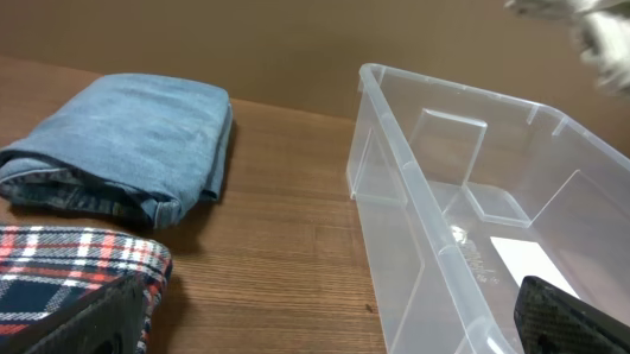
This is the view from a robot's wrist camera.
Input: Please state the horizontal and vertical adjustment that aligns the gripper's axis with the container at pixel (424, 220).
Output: Right 5.3 cm and down 5.8 cm
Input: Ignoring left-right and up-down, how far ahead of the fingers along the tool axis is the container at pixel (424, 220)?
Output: Around 11.4 cm
